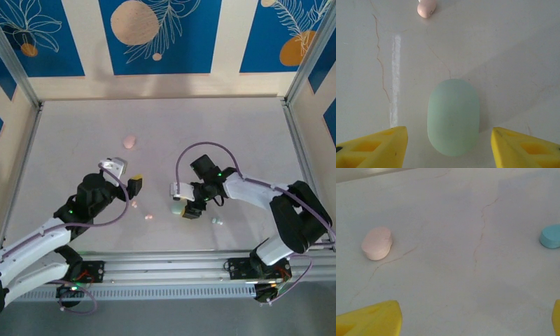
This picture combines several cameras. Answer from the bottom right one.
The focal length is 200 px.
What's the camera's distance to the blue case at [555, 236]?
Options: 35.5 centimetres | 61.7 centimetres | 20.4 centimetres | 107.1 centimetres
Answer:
35.5 centimetres
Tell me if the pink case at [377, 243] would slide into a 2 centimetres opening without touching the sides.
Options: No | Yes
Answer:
No
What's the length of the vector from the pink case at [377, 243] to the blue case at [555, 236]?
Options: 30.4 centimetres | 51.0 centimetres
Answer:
30.4 centimetres
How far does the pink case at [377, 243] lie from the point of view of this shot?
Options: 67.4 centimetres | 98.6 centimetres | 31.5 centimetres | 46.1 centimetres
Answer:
31.5 centimetres
